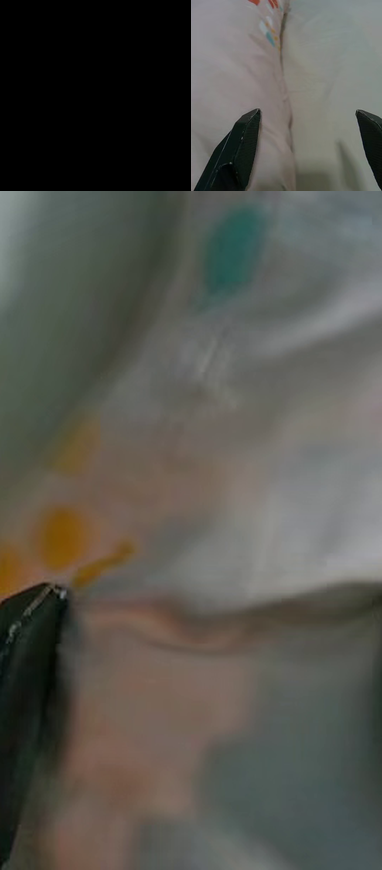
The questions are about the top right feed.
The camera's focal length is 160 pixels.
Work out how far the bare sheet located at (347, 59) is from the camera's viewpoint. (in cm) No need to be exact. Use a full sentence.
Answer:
The picture puts the bare sheet located at (347, 59) at a depth of 26 cm.
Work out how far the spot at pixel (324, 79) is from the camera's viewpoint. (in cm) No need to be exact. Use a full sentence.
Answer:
The picture puts the spot at pixel (324, 79) at a depth of 24 cm.
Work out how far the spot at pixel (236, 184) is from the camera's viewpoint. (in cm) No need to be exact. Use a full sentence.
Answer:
The picture puts the spot at pixel (236, 184) at a depth of 8 cm.
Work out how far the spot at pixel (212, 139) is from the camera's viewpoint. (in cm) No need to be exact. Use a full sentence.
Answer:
The picture puts the spot at pixel (212, 139) at a depth of 10 cm.
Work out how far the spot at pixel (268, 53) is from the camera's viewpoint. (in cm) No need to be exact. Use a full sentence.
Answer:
The picture puts the spot at pixel (268, 53) at a depth of 23 cm.
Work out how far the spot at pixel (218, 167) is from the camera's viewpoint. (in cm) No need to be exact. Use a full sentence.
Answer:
The picture puts the spot at pixel (218, 167) at a depth of 7 cm.
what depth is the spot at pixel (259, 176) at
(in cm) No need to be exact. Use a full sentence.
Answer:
Seen from the camera, the spot at pixel (259, 176) lies at a depth of 11 cm.
